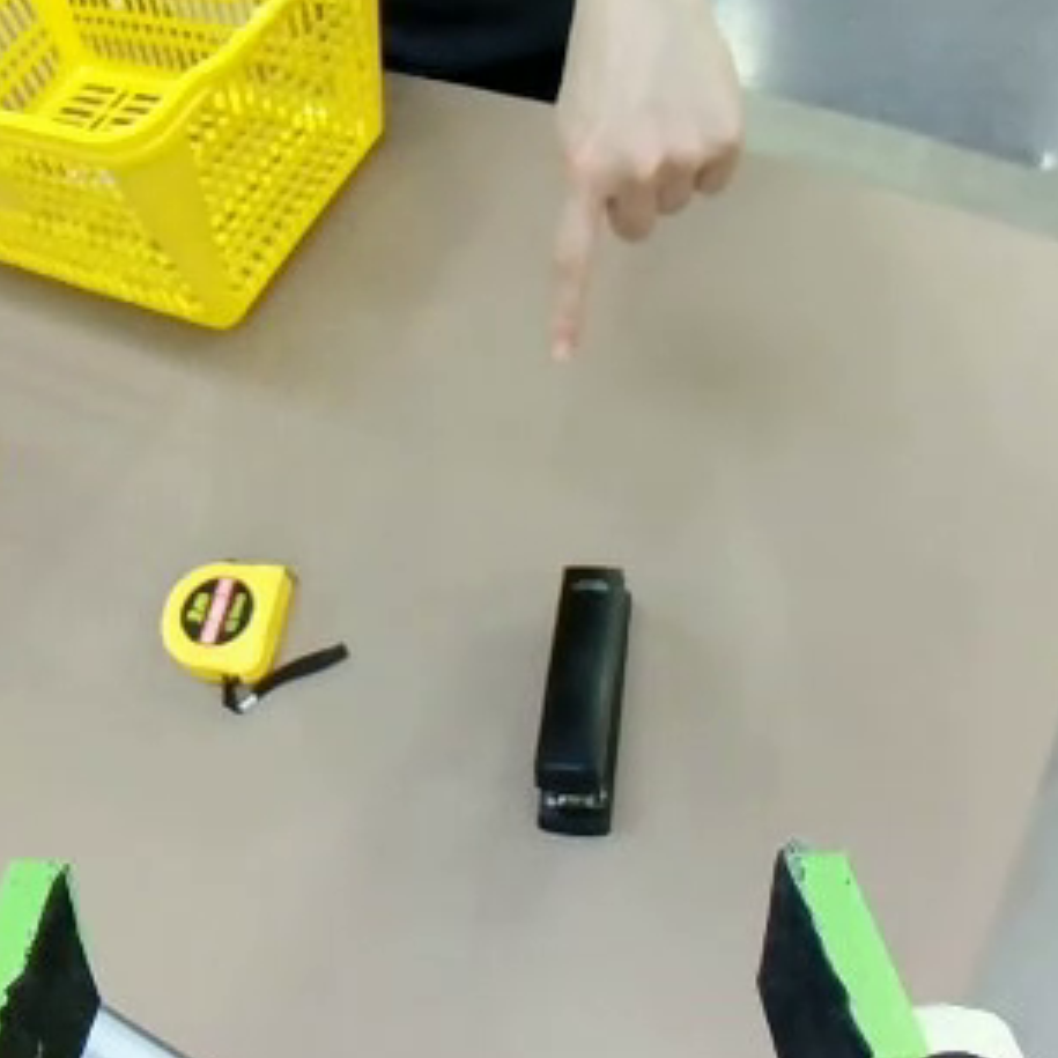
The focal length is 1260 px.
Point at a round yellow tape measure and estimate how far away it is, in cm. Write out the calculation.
Position in the image: (223, 622)
Edges: (200, 569), (280, 686)
Span in pixels = sqrt((280 - 200)^2 + (686 - 569)^2) = 142 px
True span: about 7.3 cm
Distance from the camera = focal length * true span / span in pixels = 1260 * 7.3 / 142 = 64.8 cm
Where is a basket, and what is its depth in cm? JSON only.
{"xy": [102, 60], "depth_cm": 89.4}
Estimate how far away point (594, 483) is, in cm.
63.5
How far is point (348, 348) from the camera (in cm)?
71.4
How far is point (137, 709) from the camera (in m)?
0.616
